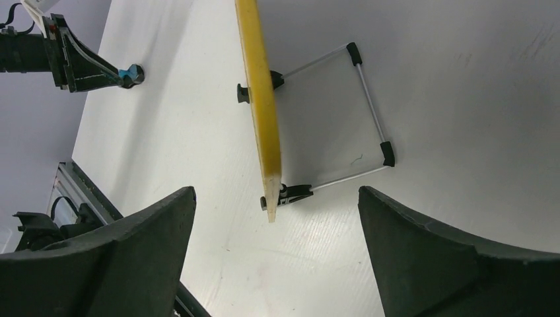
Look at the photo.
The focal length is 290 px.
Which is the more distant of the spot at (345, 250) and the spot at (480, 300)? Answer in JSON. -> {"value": "spot at (345, 250)"}
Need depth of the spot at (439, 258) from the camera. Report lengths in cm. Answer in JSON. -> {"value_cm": 7.5}
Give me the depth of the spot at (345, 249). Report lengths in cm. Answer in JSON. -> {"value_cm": 32.4}
